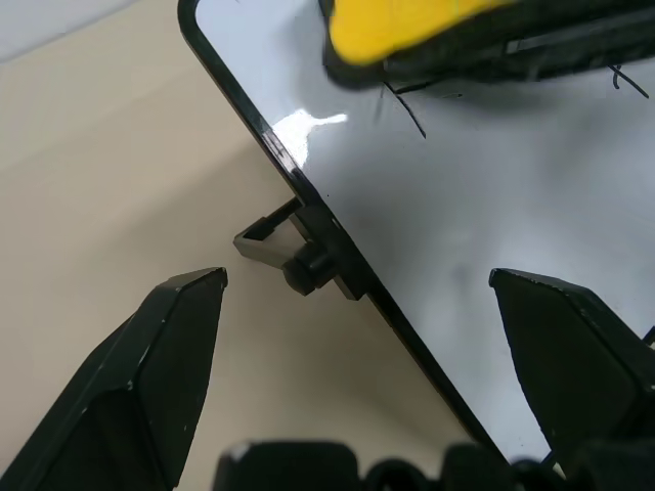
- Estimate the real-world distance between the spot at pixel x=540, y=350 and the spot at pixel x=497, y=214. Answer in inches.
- My estimate is 2 in.
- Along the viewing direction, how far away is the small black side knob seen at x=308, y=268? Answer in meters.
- About 0.11 m.
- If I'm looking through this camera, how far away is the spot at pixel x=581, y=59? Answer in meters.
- Approximately 0.09 m.
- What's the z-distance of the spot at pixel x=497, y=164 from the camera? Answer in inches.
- Somewhere near 5 in.
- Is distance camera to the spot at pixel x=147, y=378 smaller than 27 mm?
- no
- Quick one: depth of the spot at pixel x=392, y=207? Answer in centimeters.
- Approximately 12 cm.
